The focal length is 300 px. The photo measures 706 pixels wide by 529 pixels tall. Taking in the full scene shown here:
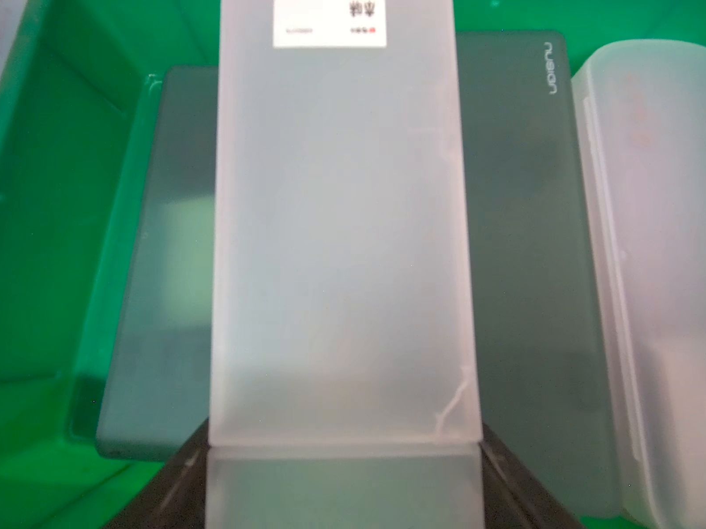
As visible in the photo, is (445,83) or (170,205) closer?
(445,83)

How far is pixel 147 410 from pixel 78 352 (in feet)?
0.215

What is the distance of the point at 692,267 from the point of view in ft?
0.445

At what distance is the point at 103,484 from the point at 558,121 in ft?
0.872

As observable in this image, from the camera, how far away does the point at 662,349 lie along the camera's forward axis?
128mm

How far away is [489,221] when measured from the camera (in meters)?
0.139

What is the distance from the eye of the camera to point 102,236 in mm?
178

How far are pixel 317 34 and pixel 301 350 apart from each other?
9.8 cm

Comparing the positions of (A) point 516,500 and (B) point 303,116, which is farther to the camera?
(B) point 303,116

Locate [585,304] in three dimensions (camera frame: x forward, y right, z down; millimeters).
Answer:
(131, 103, 17)

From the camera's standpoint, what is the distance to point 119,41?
0.587 feet

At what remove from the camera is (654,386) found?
125mm

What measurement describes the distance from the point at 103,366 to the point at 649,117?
1.040 feet

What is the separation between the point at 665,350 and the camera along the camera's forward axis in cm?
12.8

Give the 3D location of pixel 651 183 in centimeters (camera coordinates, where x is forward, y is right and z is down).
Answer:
(14.5, 14.7, -3.7)

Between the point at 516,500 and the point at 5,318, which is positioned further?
the point at 5,318

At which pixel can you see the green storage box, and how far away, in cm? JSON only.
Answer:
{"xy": [33, 229], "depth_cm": 14.5}

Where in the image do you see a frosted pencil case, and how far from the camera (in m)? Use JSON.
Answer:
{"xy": [340, 229], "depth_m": 0.094}

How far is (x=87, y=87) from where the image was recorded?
0.166 m
